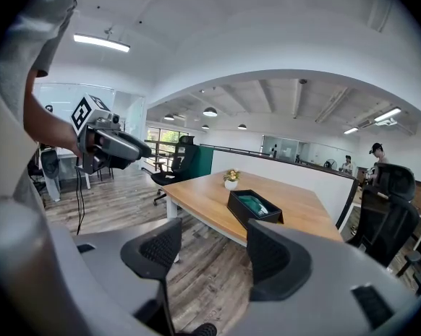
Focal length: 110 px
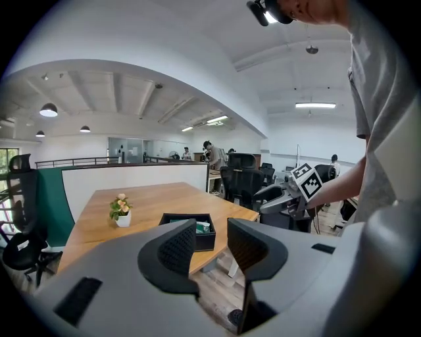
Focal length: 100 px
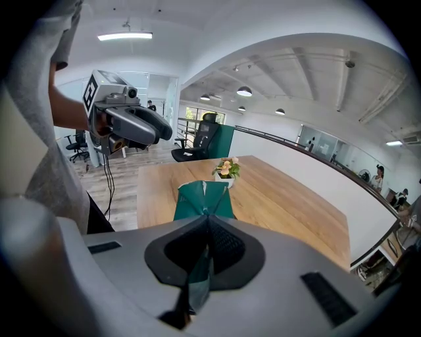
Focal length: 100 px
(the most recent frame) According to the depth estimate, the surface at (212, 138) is 1.5 meters from the camera.
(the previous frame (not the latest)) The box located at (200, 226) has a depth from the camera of 0.3 meters.
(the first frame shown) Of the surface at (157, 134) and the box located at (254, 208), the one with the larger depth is the surface at (157, 134).
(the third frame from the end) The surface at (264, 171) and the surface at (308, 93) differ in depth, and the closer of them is the surface at (264, 171).
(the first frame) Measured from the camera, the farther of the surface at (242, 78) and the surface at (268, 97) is the surface at (268, 97).
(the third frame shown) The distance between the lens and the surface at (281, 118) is 4.5 meters.
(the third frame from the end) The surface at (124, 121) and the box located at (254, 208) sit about 5.8 meters from each other.
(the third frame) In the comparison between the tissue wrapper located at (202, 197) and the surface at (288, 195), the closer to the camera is the tissue wrapper located at (202, 197).
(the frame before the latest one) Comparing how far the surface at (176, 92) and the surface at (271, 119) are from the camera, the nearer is the surface at (176, 92).
